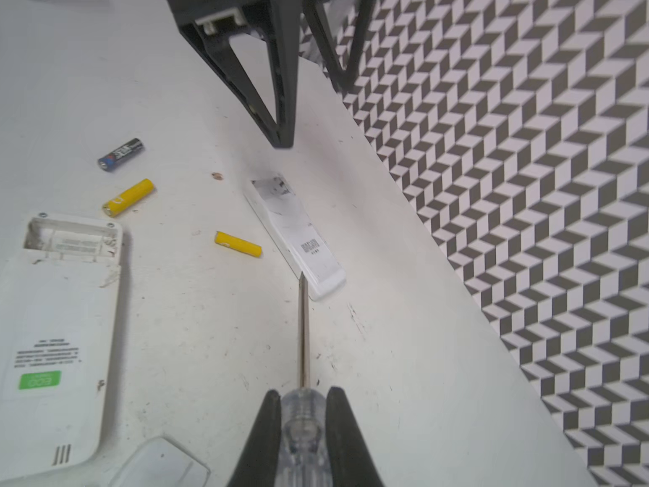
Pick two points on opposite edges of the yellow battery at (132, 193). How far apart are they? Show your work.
Real size ≈ 4.4 cm
Edges: (105, 212), (151, 182)
Apparent size = √((151 - 105)² + (212 - 182)²) = 55 px
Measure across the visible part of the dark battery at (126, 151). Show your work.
Real size ≈ 4.4 cm
Edges: (100, 167), (141, 142)
Apparent size = √((141 - 100)² + (167 - 142)²) = 48 px
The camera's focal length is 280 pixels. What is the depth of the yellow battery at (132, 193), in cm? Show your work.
Distance = focal length × real size / apparent size = 280 × 4.4 / 55 = 22.4 cm
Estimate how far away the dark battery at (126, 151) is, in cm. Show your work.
Distance = focal length × real size / apparent size = 280 × 4.4 / 48 = 25.7 cm
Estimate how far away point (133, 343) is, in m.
0.183
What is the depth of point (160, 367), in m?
0.183
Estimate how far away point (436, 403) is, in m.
0.290
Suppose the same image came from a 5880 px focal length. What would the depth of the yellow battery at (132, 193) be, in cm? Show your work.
Distance = focal length × real size / apparent size = 5880 × 4.4 / 55 = 470.4 cm
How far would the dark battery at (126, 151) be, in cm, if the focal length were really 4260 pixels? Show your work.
Distance = focal length × real size / apparent size = 4260 × 4.4 / 48 = 390.5 cm
